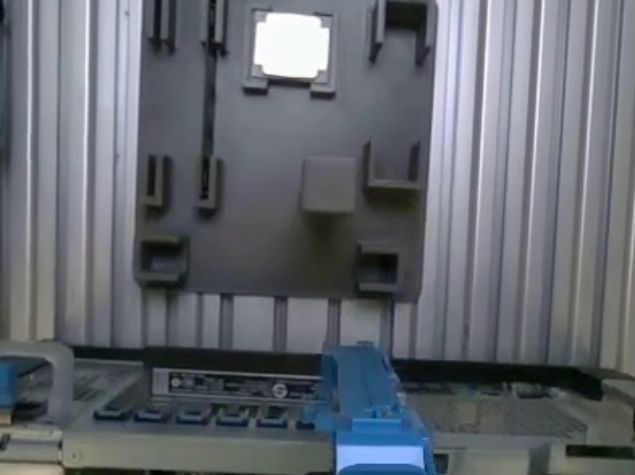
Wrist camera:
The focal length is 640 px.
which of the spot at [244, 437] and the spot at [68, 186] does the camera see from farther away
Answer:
The spot at [68, 186].
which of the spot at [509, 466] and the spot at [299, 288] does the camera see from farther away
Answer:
The spot at [299, 288].
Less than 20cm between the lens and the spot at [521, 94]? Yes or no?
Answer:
No.
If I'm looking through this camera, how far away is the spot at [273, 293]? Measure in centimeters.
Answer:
45.6cm.
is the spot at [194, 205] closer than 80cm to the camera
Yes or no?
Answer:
Yes.
